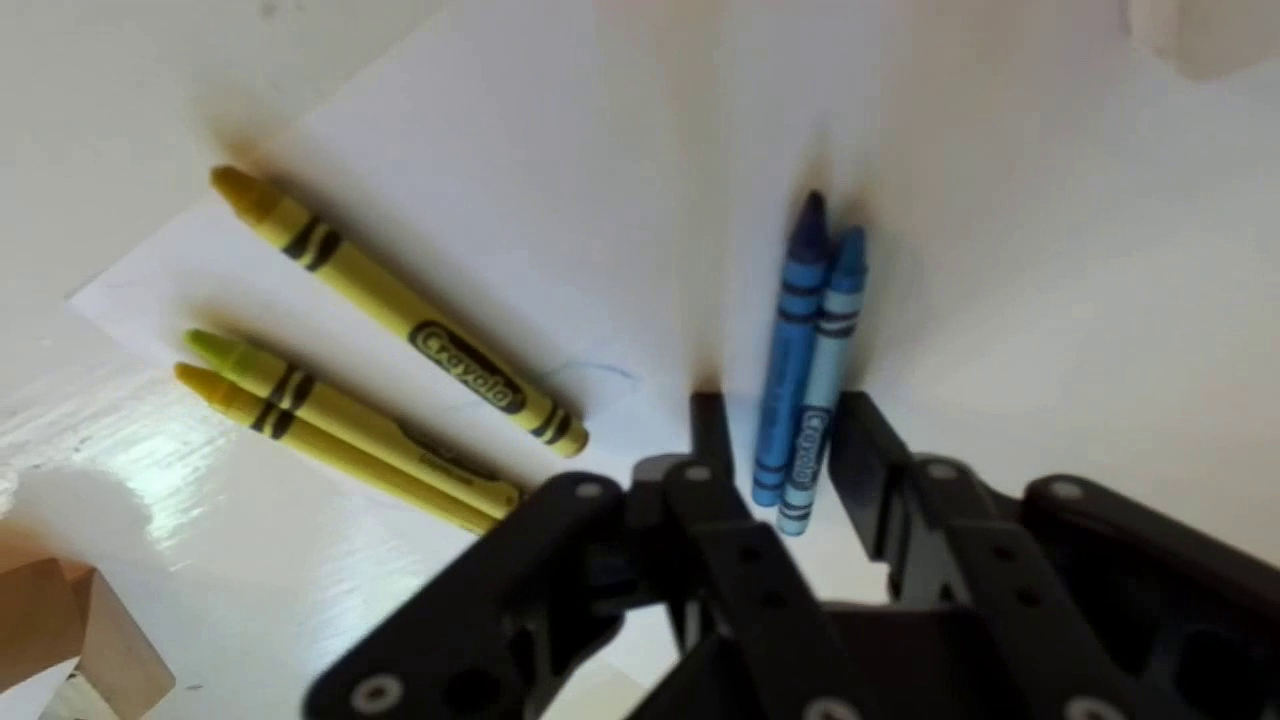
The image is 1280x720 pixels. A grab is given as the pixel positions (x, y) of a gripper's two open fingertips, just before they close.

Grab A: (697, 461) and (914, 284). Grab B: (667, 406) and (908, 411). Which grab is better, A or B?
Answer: B

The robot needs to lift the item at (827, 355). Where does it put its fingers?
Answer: [[714, 379], [880, 372]]

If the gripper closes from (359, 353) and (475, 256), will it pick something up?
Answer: Yes

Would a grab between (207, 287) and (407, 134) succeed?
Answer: Yes

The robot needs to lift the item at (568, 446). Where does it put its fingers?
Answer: [[386, 363], [494, 285]]

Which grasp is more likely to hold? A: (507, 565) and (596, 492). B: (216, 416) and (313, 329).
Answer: B

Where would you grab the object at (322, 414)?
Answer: [[315, 473], [413, 383]]

